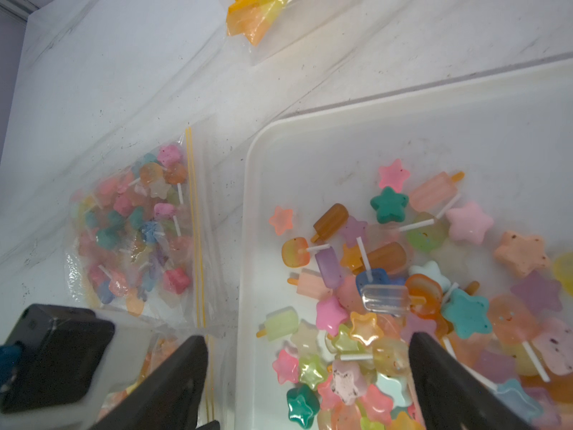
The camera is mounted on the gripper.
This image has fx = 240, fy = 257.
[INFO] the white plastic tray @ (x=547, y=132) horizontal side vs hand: right
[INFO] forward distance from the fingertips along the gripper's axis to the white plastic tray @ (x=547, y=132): 0.084 meters
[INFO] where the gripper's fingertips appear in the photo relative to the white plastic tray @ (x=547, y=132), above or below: below
